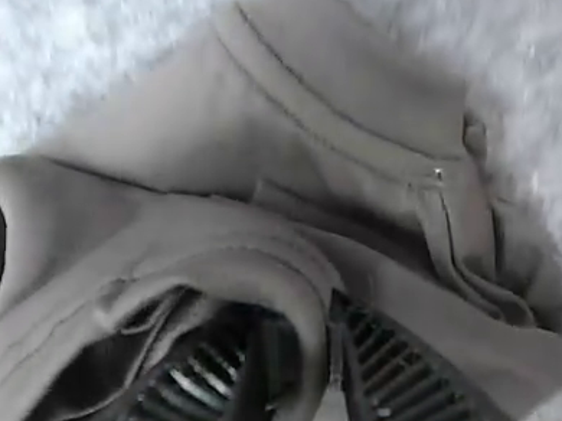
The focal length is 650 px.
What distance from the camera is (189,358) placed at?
103 mm

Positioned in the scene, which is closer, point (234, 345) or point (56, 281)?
point (234, 345)

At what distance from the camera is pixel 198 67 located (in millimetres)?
162

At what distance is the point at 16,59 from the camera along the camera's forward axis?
17.7cm

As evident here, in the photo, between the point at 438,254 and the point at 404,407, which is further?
the point at 438,254

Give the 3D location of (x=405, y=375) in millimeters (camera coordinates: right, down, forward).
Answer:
(19, 25, 98)

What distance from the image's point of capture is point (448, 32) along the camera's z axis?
16.5cm

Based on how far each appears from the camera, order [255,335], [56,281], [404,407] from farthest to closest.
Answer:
[56,281]
[255,335]
[404,407]

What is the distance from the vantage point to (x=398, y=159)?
0.16 m

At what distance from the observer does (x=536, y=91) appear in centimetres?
16.5

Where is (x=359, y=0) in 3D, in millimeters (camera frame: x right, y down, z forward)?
(20, -53, 165)

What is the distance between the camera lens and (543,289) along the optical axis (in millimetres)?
165

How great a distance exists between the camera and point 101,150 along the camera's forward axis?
0.546 ft

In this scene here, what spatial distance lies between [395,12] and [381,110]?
28 mm

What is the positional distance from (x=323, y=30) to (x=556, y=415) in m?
0.12

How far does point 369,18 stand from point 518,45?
0.04 m

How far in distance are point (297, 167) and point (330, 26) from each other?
3.6 centimetres

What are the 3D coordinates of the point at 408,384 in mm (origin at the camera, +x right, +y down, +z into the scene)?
(19, 26, 96)

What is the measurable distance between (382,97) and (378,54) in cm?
1.1

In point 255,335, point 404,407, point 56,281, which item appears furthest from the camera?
point 56,281

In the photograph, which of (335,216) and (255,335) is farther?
(335,216)

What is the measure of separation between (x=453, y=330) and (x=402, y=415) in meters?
0.06

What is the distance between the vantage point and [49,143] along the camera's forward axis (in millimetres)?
177
